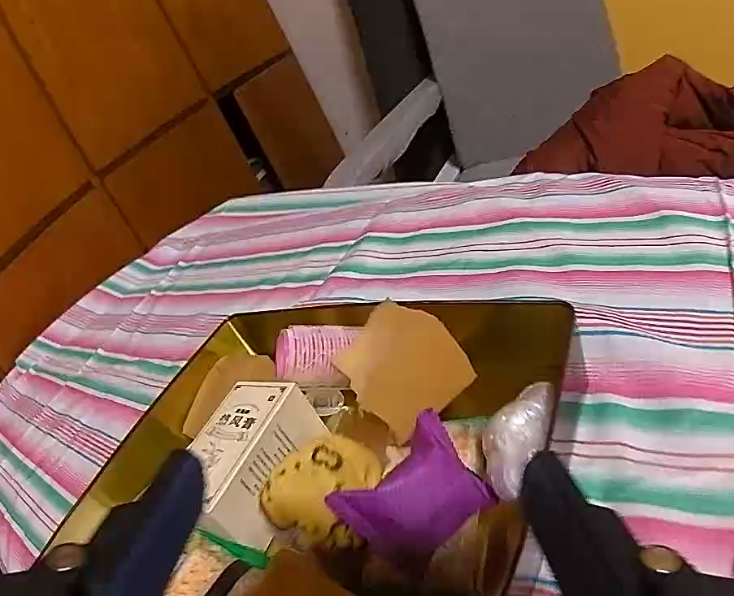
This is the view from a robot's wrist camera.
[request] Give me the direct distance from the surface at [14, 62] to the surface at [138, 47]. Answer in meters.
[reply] Close to 0.301 meters.
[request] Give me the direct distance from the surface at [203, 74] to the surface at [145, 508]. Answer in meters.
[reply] Close to 1.197 meters.
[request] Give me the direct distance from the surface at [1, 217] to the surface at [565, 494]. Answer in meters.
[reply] Close to 0.915 meters.
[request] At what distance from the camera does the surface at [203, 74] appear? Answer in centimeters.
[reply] 107.1 centimeters from the camera.
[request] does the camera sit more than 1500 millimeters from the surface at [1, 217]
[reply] Nope
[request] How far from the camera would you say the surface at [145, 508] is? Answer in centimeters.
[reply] Estimated at 8.3 centimeters.
